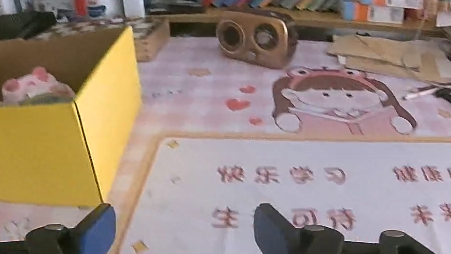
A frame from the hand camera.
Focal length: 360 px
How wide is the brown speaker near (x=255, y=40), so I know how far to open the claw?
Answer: About 8.6 centimetres
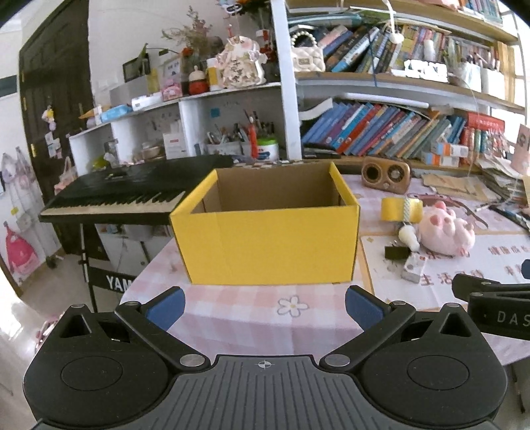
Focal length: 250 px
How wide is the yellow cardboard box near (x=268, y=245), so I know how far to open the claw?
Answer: About 23.3 centimetres
